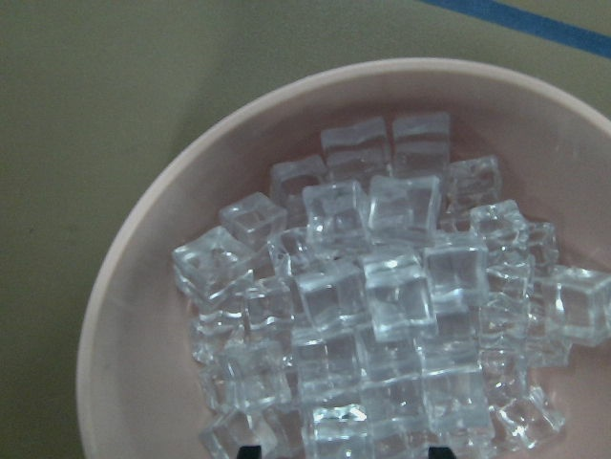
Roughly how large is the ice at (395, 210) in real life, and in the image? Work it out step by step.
Real span ~ 2.6 cm
Edges: (370, 210), (438, 210)
Apparent span = 438 - 370 = 68 px
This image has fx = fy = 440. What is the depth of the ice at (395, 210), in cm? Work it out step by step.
Distance from the camera = focal length * real span / apparent span = 440 * 2.6 / 68 = 16.8 cm
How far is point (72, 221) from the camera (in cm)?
21.9
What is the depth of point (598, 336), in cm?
17.4
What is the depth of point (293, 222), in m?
0.172
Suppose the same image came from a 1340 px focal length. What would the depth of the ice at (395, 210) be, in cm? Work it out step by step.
Distance from the camera = focal length * real span / apparent span = 1340 * 2.6 / 68 = 51.2 cm
